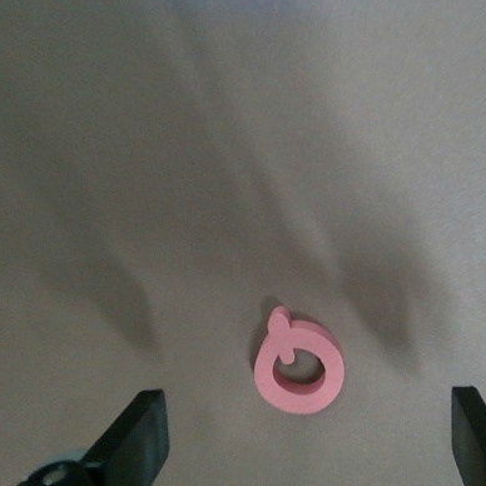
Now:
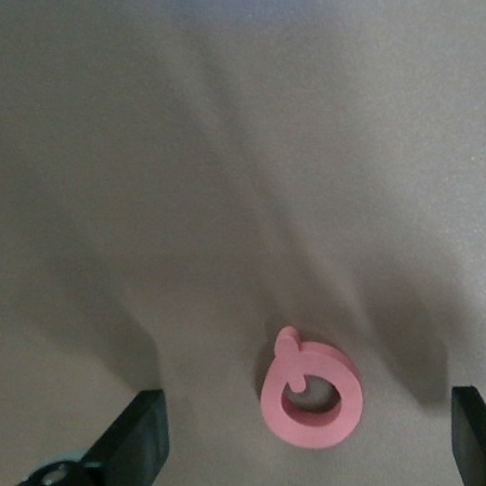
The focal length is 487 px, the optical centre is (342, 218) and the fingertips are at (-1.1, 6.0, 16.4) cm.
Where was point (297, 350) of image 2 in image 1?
[288, 327]
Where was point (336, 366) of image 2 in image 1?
[322, 342]
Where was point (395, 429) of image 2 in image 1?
[372, 398]
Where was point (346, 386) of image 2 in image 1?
[330, 360]
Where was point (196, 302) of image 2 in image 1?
[197, 282]
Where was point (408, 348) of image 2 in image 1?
[386, 327]
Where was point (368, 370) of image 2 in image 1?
[350, 345]
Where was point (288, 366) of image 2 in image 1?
[279, 341]
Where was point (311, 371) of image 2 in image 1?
[299, 345]
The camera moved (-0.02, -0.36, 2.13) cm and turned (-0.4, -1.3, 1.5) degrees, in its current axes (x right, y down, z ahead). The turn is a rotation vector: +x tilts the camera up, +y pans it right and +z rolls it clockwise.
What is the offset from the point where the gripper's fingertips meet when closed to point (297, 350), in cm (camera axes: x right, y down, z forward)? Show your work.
Same point in image 1: (288, 327)
Lens distortion: small
Without the rotation = (288, 327) rotated by (0.4, 1.3, -1.5) degrees = (302, 324)
Parallax in y = 324 - 350 = -26 px
Pixels from centre = 324 - 218 = 106 px
Depth = (focal length * move down - pixels from centre * move ahead) / parallax = (487 * (-0.36) - 106 * 2.13) / (-26) = (-175.32 - 225.78) / (-26) = -401.1 / (-26) = 15.4 cm
Right of the camera = (x - centre x) * depth / focal length = (297 - 342) * 15.4 / 487 = -1.4 cm
Down from the camera = (y - centre y) * depth / focal length = (350 - 218) * 15.4 / 487 = 4.2 cm
Offset = (right, down, depth) - fingertips = (-1.4, 4.2, 15.4) - (-1.1, 6.0, 16.4) = (-0.3, -1.8, -1.0) cm
If I closed now, would that point be between the fingertips? no
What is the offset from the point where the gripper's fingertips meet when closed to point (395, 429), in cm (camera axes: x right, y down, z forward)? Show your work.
Same point in image 1: (372, 398)
Lens distortion: small
Without the rotation = (372, 398) rotated by (0.4, 1.3, -1.5) degrees = (388, 393)
Parallax in y = 393 - 429 = -36 px
Pixels from centre = 393 - 218 = 175 px
Depth = (focal length * move down - pixels from centre * move ahead) / parallax = (487 * (-0.36) - 175 * 2.13) / (-36) = (-175.32 - 372.75) / (-36) = -548.07 / (-36) = 15.2 cm
Right of the camera = (x - centre x) * depth / focal length = (395 - 342) * 15.2 / 487 = 1.7 cm
Down from the camera = (y - centre y) * depth / focal length = (429 - 218) * 15.2 / 487 = 6.6 cm
Offset = (right, down, depth) - fingertips = (1.7, 6.6, 15.2) - (-1.1, 6.0, 16.4) = (2.8, 0.6, -1.2) cm
If I closed now, would that point be between the fingertips? maybe
